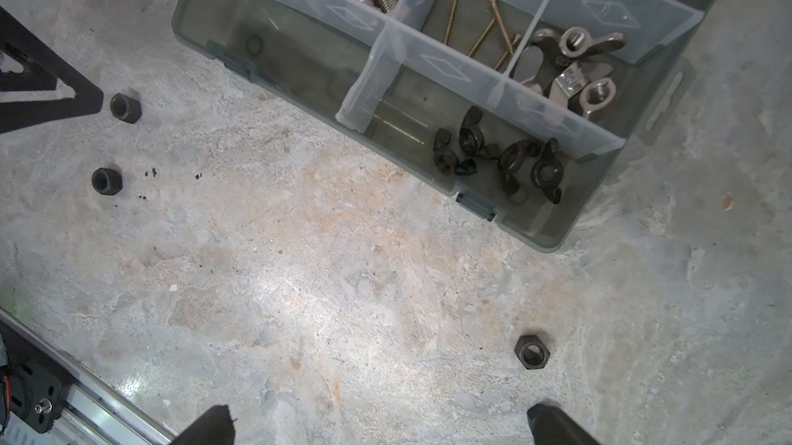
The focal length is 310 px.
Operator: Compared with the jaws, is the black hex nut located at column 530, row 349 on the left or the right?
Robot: right
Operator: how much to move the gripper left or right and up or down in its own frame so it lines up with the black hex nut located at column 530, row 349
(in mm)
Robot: 117 right; 86 down
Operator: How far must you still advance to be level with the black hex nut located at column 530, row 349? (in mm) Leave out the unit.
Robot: 118
